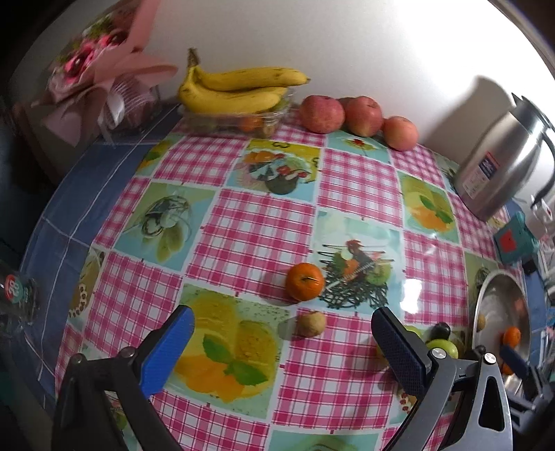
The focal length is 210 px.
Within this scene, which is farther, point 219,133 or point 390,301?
point 219,133

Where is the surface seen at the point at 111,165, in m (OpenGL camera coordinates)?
(-0.324, 0.151, -0.290)

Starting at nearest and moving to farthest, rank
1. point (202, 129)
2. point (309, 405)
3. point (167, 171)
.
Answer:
point (309, 405) → point (167, 171) → point (202, 129)

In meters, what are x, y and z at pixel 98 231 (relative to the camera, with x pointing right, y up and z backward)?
(-0.268, 0.019, -0.226)

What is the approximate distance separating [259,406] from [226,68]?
539mm

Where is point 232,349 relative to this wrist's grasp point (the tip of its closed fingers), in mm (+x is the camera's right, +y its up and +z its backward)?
(-46, -65, -51)

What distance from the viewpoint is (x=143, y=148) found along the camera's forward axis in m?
0.307

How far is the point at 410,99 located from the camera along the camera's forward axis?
28.8 cm

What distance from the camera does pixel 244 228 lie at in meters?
0.241

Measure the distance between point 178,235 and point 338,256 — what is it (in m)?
0.187

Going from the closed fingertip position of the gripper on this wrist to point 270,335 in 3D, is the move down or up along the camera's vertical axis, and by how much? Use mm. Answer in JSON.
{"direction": "down", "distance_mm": 52}

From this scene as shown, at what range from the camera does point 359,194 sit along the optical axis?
0.891 ft

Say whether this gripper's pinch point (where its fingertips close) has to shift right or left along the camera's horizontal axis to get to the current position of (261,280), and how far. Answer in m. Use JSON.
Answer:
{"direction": "left", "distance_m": 0.020}

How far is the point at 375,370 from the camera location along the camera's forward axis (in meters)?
0.176

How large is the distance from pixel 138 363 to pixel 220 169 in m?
0.269

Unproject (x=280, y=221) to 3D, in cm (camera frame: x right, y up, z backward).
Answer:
(-0.1, 2.7, -24.8)

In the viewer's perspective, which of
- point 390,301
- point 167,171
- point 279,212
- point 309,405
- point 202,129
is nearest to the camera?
point 309,405

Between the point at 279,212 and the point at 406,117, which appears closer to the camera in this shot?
the point at 279,212

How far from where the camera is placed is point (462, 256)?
24.0cm

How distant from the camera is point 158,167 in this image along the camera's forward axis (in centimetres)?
28.1

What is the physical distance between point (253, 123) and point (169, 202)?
0.573 feet

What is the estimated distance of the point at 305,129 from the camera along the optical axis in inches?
13.43

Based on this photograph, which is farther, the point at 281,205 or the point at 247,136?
the point at 247,136

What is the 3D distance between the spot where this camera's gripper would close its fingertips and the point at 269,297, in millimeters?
80

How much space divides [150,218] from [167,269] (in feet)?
0.272

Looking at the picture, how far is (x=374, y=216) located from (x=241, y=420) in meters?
0.280

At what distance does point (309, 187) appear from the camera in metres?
0.272
